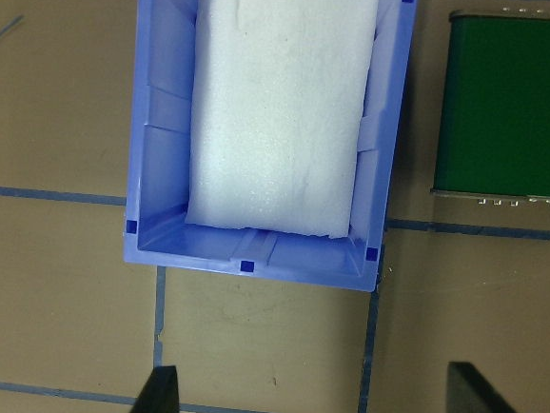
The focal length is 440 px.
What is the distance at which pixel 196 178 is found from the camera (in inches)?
17.67

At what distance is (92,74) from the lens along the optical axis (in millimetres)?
476

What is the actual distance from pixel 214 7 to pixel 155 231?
22.4 centimetres

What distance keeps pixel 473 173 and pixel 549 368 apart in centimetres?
26.1

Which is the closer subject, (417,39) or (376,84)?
(376,84)

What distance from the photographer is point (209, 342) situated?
0.503m

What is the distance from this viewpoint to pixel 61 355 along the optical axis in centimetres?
51.7

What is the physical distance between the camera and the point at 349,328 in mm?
490

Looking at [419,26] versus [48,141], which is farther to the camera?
[48,141]

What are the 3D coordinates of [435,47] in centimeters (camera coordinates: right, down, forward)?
(16.2, -16.1, 45.0)

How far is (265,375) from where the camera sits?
50.3 centimetres

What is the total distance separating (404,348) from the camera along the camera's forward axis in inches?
19.24

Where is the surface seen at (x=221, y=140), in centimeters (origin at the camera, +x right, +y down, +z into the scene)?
(-5.4, -6.6, 44.3)

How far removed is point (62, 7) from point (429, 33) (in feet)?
1.256

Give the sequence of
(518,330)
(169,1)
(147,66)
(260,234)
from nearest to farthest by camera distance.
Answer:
(147,66) → (169,1) → (260,234) → (518,330)

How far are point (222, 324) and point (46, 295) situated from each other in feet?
0.683

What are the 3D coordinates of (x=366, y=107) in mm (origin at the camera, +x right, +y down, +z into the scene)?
(86, -93, 414)

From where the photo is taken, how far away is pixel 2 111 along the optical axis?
0.487 meters

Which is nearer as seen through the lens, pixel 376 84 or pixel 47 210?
pixel 376 84

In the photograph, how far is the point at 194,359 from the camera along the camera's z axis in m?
0.506

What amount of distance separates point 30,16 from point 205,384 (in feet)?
1.473

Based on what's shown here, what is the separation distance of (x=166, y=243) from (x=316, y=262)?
130 millimetres

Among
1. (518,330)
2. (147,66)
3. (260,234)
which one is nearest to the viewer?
(147,66)
